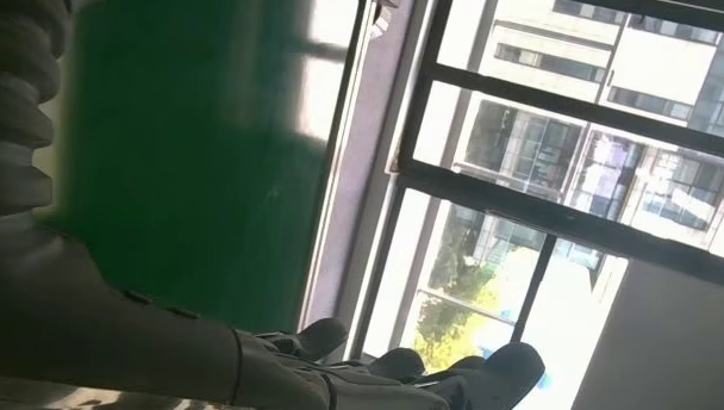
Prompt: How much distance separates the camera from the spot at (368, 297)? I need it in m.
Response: 3.07 m.

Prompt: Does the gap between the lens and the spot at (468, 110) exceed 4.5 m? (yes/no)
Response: No.

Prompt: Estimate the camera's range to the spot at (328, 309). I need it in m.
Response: 2.81 m.

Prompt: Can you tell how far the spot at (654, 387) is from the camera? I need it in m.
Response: 2.41 m.

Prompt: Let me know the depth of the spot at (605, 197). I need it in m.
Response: 2.56 m.

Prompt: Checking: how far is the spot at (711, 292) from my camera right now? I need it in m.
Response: 2.32 m.

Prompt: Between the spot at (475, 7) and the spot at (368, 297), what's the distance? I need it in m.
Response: 1.74 m.

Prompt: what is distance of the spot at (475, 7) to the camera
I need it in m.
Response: 2.78 m.

